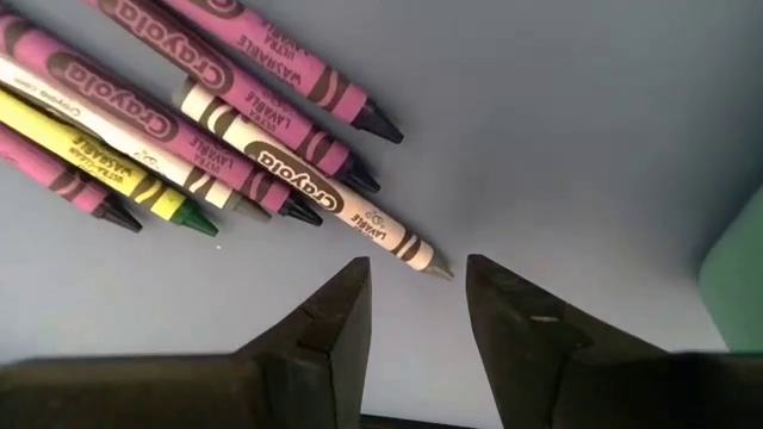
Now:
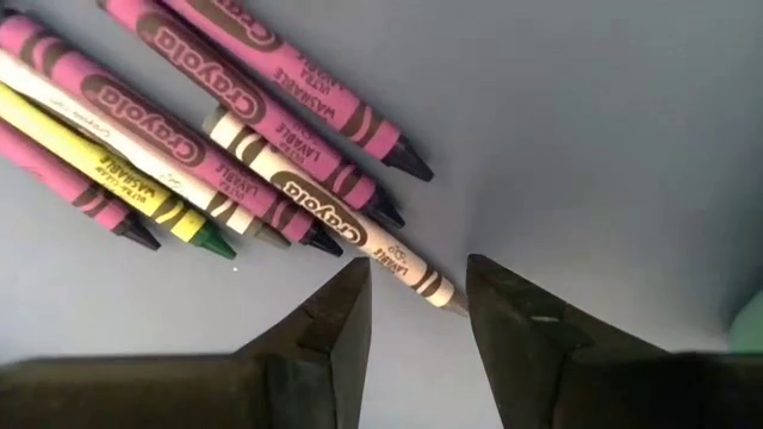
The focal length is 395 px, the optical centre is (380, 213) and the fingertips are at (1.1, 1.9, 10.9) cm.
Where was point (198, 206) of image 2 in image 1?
[175, 183]
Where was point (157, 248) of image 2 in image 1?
[139, 229]
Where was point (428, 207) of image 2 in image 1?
[403, 172]
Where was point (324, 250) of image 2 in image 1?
[305, 221]
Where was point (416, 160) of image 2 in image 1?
[386, 123]
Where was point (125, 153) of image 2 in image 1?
[98, 131]
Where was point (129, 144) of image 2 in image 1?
[100, 122]
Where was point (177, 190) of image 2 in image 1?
[152, 166]
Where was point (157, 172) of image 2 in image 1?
[132, 149]
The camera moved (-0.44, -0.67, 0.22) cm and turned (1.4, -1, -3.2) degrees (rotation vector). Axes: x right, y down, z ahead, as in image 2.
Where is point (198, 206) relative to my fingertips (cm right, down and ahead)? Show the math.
In image 1: (175, 183)
Lens distortion: small
Without the rotation = (175, 183) rotated by (-1.4, 1, 3.2) degrees = (186, 182)
Disparity in y = 182 - 206 = -24 px
Pixels from centre = 182 - 213 = -31 px
Depth = (focal length × move down - pixels from centre × move ahead) / disparity = (395 × (-0.67) - (-31) × 0.22) / (-24) = (-264.65 - (-6.82)) / (-24) = -257.83 / (-24) = 10.7 cm
Right of the camera = (x - centre x) × depth / focal length = (198 - 380) × 10.7 / 395 = -4.9 cm
Down from the camera = (y - centre y) × depth / focal length = (206 - 213) × 10.7 / 395 = -0.2 cm
Offset = (right, down, depth) - fingertips = (-4.9, -0.2, 10.7) - (1.1, 1.9, 10.9) = (-6.0, -2.1, -0.2) cm
Is that point where the fingertips would close? no
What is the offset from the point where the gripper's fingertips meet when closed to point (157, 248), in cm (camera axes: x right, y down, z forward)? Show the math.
In image 1: (139, 229)
Lens distortion: small
Without the rotation = (139, 229) rotated by (-1.4, 1, 3.2) degrees = (147, 225)
Disparity in y = 225 - 248 = -23 px
Pixels from centre = 225 - 213 = 12 px
Depth = (focal length × move down - pixels from centre × move ahead) / disparity = (395 × (-0.67) - 12 × 0.22) / (-23) = (-264.65 - 2.64) / (-23) = -267.29 / (-23) = 11.6 cm
Right of the camera = (x - centre x) × depth / focal length = (157 - 380) × 11.6 / 395 = -6.5 cm
Down from the camera = (y - centre y) × depth / focal length = (248 - 213) × 11.6 / 395 = 1.0 cm
Offset = (right, down, depth) - fingertips = (-6.5, 1.0, 11.6) - (1.1, 1.9, 10.9) = (-7.6, -0.9, 0.7) cm
Is that point where the fingertips would close? no
